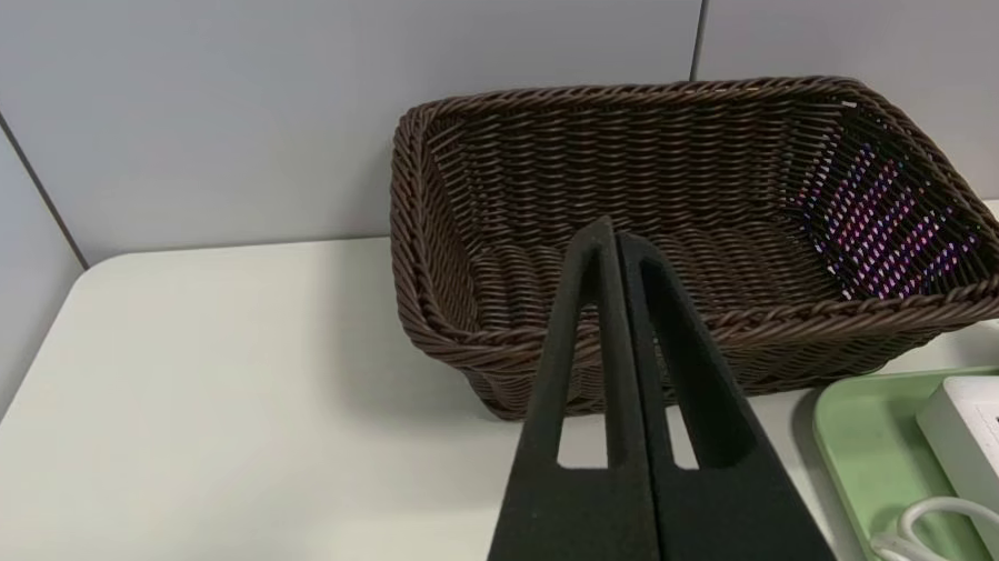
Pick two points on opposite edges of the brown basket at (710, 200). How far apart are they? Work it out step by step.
True size ≈ 29.9 cm
Edge pixels: (392, 268), (984, 204)
Size in the image = √((984 − 392)² + (268 − 204)²) = 595 px
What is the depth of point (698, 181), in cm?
47.4
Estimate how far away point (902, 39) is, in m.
0.44
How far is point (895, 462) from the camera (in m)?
0.37
